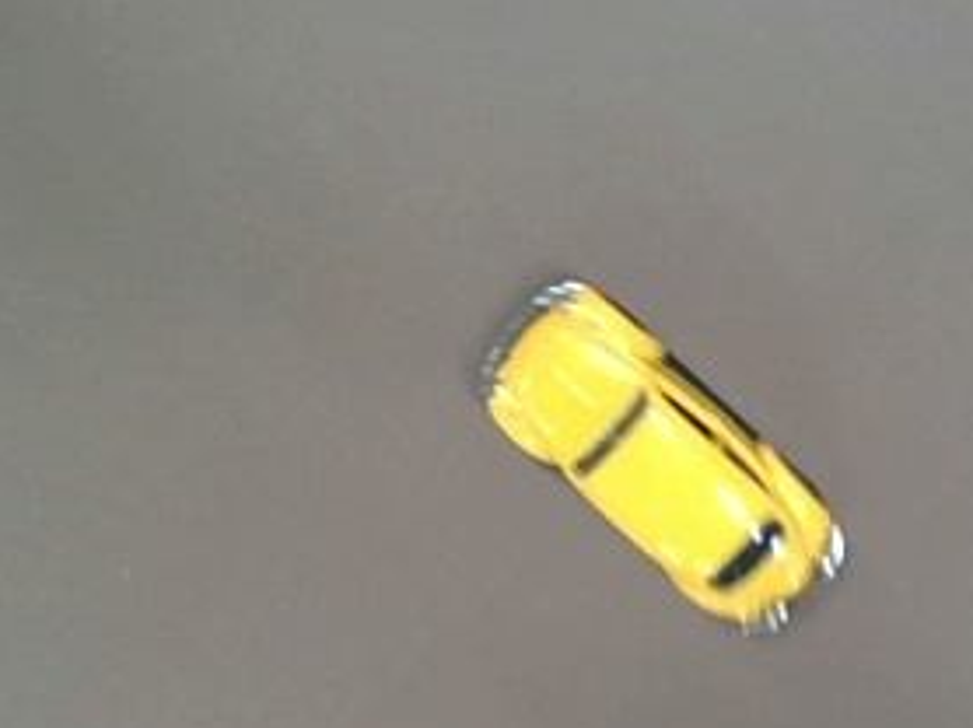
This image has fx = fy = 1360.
**Planning a pinch grasp: is the yellow beetle car narrower than the 0.1 m finger gap?**
Yes

**How long is the yellow beetle car in actual size?**
I'd guess 0.114 m.

**Estimate how far from the lens the yellow beetle car is.**
0.366 m, roughly.

